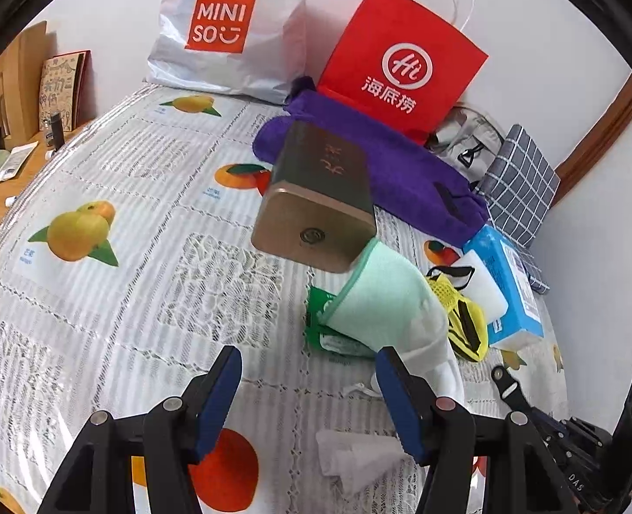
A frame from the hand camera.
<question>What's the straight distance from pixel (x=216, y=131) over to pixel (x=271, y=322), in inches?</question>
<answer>approx. 9.2 in</answer>
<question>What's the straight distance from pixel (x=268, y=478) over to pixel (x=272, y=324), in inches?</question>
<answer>approx. 3.9 in</answer>
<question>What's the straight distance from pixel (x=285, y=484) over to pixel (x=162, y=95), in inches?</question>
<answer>approx. 17.8 in</answer>
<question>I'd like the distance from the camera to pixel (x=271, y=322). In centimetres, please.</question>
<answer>approx. 17.3 cm</answer>
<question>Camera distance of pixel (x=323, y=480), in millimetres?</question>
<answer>approx. 121 mm</answer>
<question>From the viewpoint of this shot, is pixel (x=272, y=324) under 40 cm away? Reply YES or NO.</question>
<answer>YES</answer>
